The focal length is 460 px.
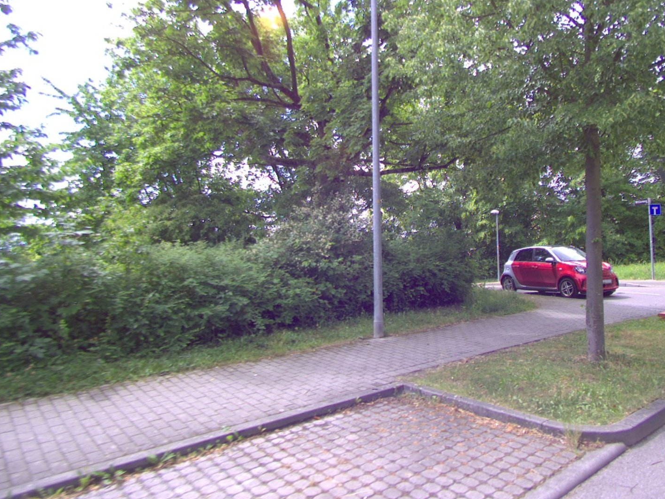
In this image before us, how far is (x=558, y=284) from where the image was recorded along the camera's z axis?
1340cm

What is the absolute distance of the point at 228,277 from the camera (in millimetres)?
6449

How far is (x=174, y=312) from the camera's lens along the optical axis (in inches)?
243

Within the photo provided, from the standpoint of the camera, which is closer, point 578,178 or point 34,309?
point 34,309

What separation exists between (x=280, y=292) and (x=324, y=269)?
999 millimetres

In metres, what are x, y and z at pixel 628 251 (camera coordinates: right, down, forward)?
(17.03, 0.11, 25.93)

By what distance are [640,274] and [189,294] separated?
1912 centimetres

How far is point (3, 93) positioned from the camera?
6.45 meters

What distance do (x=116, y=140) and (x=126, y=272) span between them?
14.6 metres

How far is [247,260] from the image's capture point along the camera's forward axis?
785 centimetres

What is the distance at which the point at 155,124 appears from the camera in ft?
39.2

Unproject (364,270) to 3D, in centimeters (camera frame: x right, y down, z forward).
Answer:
(59, 38, 847)

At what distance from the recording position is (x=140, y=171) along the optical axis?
15.7 m

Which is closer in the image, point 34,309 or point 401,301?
point 34,309

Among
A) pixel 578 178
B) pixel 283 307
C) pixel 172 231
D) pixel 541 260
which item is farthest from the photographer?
pixel 578 178

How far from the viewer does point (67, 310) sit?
5.51 m

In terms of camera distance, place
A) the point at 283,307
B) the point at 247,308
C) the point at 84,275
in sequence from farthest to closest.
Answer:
the point at 283,307 → the point at 247,308 → the point at 84,275

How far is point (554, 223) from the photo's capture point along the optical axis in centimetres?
2641

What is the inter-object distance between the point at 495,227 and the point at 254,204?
56.5 ft

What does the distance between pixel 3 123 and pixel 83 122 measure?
16024 mm

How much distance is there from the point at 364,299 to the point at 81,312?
441cm

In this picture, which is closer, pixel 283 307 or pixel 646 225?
pixel 283 307

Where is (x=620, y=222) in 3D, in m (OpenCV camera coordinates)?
(16.42, -1.46, 25.63)
